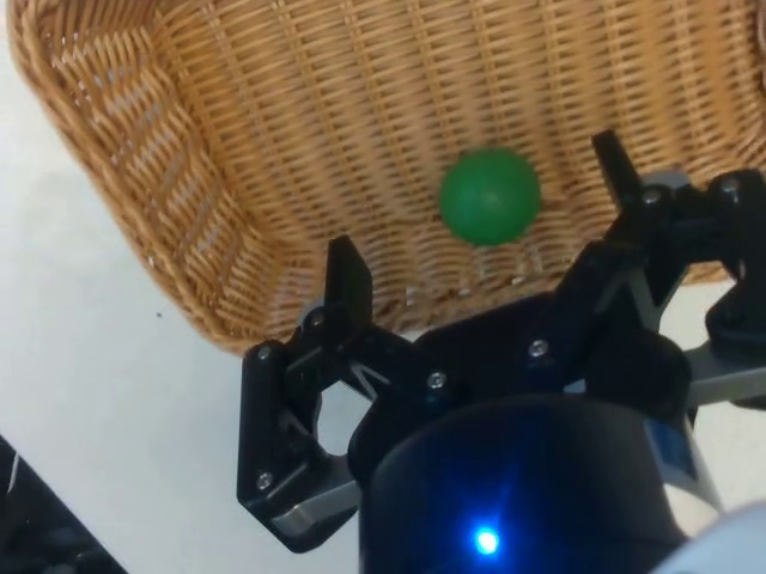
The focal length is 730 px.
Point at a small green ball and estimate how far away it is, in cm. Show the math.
Pixel: (491, 200)
Edges: (439, 196), (540, 196)
Size in the image = 540 − 439 = 101 px
Physical size ≈ 4.3 cm
Depth = focal length × physical size / size in the image = 730 × 4.3 / 101 = 31.1 cm
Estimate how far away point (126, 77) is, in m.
0.305
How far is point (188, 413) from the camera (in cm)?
46.6
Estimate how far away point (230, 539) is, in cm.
53.6
